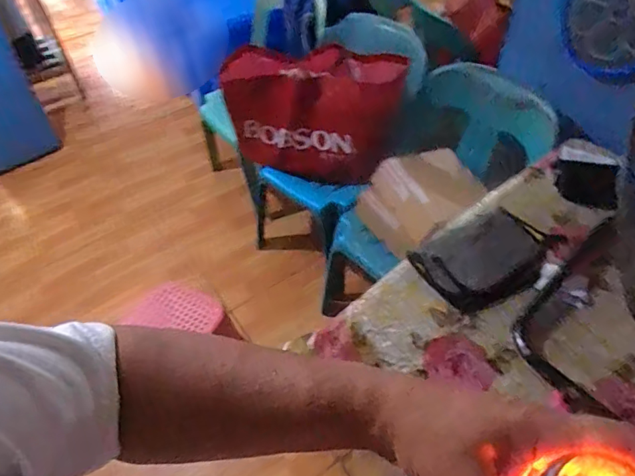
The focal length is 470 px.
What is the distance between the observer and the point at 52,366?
0.894 ft

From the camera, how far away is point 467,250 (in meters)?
0.91

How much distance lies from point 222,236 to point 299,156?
0.65 meters

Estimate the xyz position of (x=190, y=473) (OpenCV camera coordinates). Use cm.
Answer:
(-35.5, 65.7, 131.5)

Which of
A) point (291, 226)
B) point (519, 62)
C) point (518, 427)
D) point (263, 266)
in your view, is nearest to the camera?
point (518, 427)

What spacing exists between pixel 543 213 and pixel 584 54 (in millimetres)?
442

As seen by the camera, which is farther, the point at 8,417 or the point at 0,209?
the point at 0,209

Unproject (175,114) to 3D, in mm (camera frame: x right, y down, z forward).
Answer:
(-803, -694, 2657)

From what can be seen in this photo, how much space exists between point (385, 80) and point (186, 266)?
1090mm

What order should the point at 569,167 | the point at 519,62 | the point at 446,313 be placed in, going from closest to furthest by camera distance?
the point at 446,313, the point at 569,167, the point at 519,62

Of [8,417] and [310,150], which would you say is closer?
[8,417]

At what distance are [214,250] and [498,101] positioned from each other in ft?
4.02

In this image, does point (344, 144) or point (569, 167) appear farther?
point (344, 144)

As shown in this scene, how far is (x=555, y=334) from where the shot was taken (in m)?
0.79

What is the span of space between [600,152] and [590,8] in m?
0.32

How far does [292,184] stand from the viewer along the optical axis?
1621mm

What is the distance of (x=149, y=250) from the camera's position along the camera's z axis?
2013 millimetres

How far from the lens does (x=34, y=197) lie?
2.23m

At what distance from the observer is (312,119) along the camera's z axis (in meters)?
1.50

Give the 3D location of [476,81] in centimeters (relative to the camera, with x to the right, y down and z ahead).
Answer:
(43.8, -43.0, 129.8)

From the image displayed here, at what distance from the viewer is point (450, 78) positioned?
1320mm

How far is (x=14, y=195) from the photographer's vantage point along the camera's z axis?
2.28m

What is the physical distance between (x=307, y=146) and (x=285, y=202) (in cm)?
56.1
